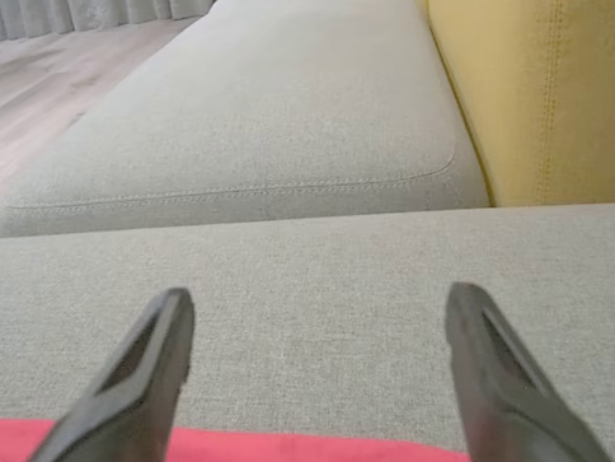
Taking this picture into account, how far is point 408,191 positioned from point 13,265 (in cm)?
37.0

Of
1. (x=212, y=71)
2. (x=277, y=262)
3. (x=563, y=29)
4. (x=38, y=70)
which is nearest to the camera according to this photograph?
(x=277, y=262)

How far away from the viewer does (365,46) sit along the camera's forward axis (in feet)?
3.259

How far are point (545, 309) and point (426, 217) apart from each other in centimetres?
14.8

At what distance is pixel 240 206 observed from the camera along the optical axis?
0.648 meters

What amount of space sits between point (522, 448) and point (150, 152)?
2.253ft

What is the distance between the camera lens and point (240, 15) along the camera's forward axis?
1365 mm

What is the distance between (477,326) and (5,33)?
4485 millimetres

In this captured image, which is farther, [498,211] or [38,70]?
[38,70]

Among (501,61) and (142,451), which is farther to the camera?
(501,61)

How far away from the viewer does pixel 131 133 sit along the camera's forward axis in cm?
76.3

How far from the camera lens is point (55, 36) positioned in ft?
12.678

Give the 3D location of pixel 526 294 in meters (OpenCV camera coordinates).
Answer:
(0.124, 0.036, 0.353)

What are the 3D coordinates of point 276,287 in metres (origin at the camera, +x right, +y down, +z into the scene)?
(-0.020, 0.035, 0.388)

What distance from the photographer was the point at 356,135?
0.693 metres

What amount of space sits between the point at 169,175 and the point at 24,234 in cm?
17.4

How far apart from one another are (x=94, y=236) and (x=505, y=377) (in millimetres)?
479

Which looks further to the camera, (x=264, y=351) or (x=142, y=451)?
(x=264, y=351)

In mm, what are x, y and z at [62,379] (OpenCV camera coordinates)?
(-131, 79, 330)

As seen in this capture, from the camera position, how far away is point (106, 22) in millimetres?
3867

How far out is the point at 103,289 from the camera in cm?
41.3

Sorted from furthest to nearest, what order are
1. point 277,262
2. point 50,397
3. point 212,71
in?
point 212,71
point 277,262
point 50,397

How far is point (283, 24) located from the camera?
46.91 inches
